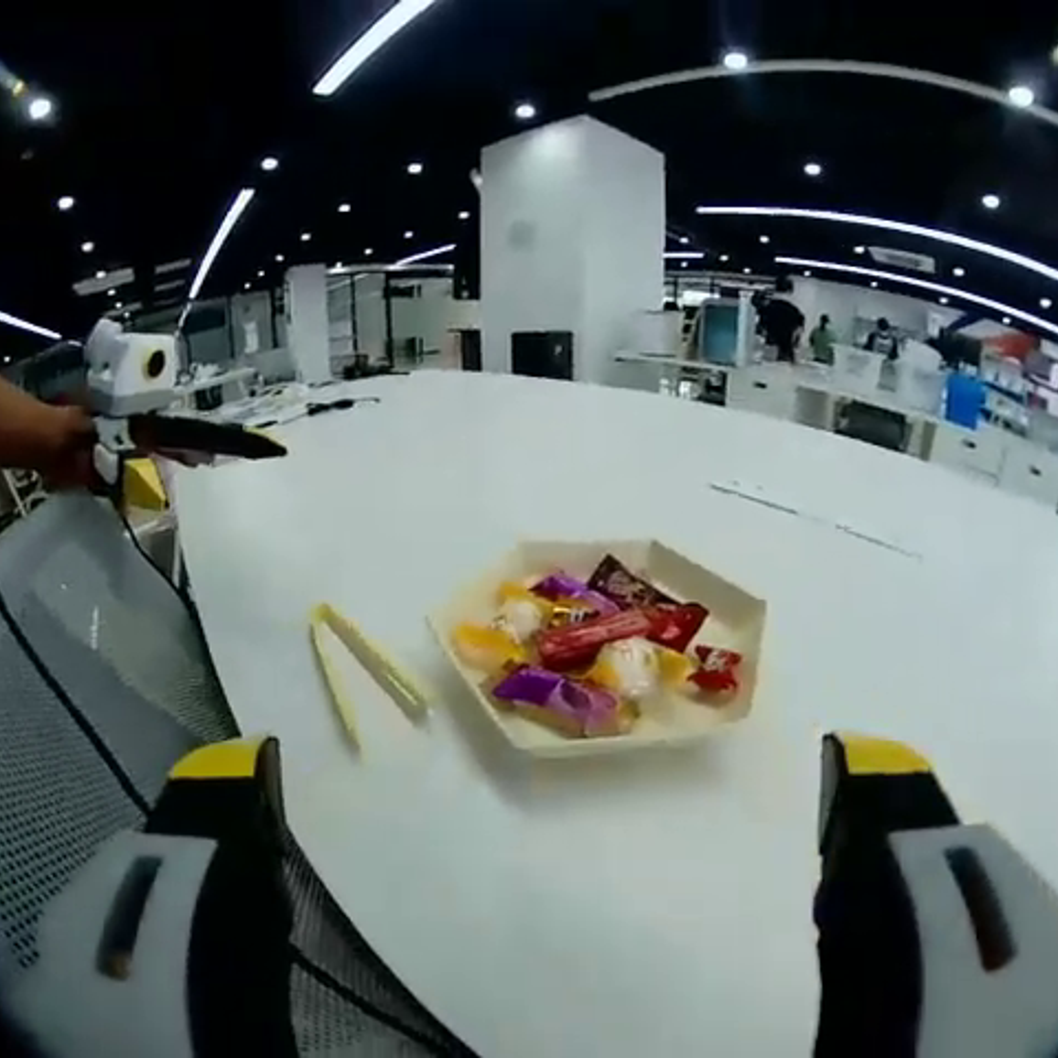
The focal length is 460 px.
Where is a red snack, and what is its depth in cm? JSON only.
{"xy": [565, 649], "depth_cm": 26.5}
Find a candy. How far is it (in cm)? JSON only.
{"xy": [613, 578], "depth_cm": 33.3}
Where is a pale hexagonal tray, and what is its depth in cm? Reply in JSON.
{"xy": [673, 717], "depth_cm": 23.9}
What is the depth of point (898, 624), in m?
0.310
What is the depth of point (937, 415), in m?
1.710
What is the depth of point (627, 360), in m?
2.815
